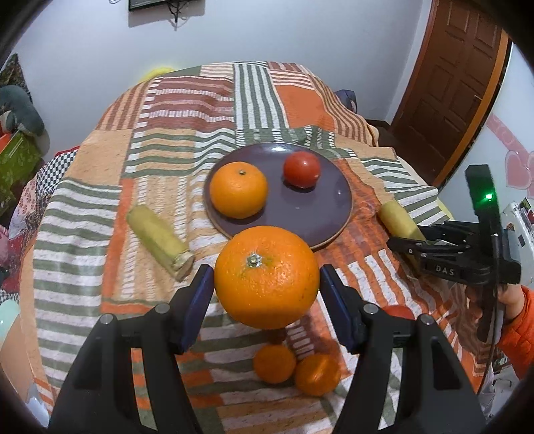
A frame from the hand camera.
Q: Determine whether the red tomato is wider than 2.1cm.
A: yep
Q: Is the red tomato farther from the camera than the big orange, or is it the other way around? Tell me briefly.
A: The red tomato is further away.
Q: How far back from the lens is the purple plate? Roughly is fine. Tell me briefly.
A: It's about 25cm away.
